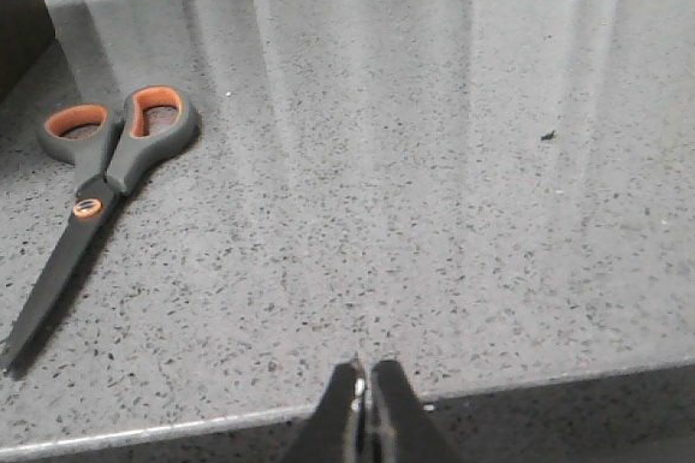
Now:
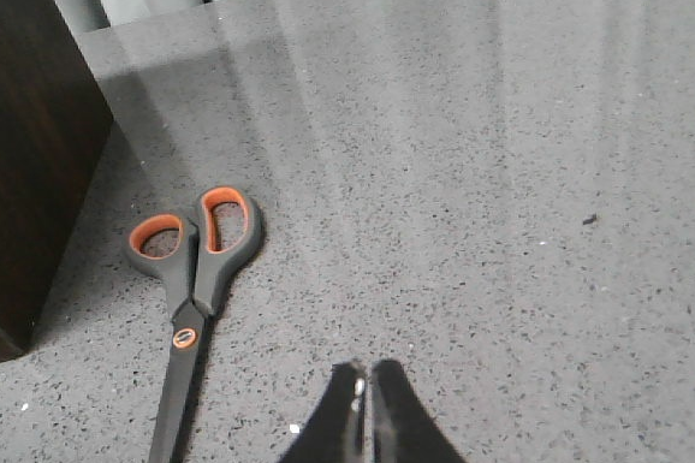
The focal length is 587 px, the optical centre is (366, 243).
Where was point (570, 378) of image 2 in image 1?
[515, 264]
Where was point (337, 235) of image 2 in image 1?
[278, 138]
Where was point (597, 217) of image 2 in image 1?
[556, 134]
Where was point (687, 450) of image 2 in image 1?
[639, 329]
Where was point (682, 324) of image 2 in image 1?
[639, 223]
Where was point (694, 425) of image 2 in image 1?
[648, 308]
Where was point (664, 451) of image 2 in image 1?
[614, 330]
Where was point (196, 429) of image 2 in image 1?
[83, 296]
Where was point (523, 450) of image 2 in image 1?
[457, 324]
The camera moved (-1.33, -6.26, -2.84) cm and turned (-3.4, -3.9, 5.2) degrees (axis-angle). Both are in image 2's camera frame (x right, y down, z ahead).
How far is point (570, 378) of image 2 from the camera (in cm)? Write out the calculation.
In image 1: (515, 264)
Lens distortion: small
With the camera's turn undone = (515, 264) rotated by (3.4, 3.9, -5.2) degrees = (558, 214)
Disparity in y = 214 - 378 = -164 px
Pixels from centre = 214 - 243 = -29 px
Depth = (focal length × move down - pixels from centre × move ahead) / disparity = (587 × (-6.26) - (-29) × (-2.84)) / (-164) = (-3674.62 - 82.36) / (-164) = -3756.98 / (-164) = 22.9 cm
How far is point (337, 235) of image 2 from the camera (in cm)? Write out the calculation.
In image 1: (278, 138)
Lens distortion: small
With the camera's turn undone = (278, 138) rotated by (3.4, 3.9, -5.2) degrees = (307, 109)
Disparity in y = 109 - 235 = -126 px
Pixels from centre = 109 - 243 = -134 px
Depth = (focal length × move down - pixels from centre × move ahead) / disparity = (587 × (-6.26) - (-134) × (-2.84)) / (-126) = (-3674.62 - 380.56) / (-126) = -4055.18 / (-126) = 32.2 cm
